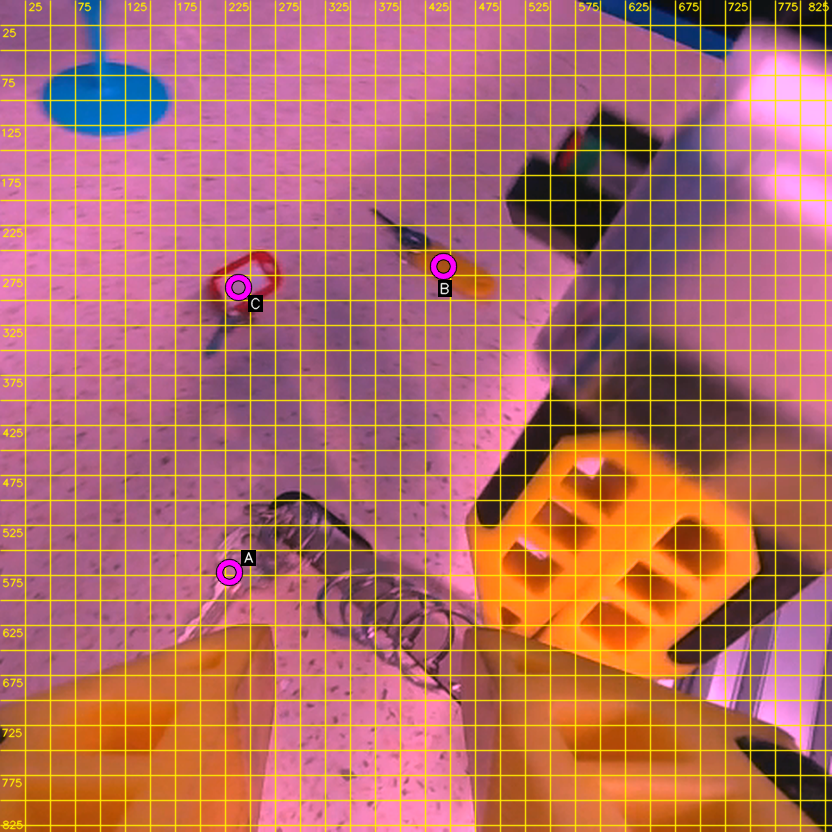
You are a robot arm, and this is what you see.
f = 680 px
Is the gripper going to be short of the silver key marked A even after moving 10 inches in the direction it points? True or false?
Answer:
false
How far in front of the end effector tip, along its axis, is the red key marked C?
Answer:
9.6 inches
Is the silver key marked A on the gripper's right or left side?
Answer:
left
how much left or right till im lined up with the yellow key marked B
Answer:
right by 1.5 inches
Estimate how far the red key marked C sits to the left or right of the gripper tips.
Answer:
left by 2.5 inches
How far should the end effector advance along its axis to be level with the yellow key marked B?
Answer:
11.4 inches
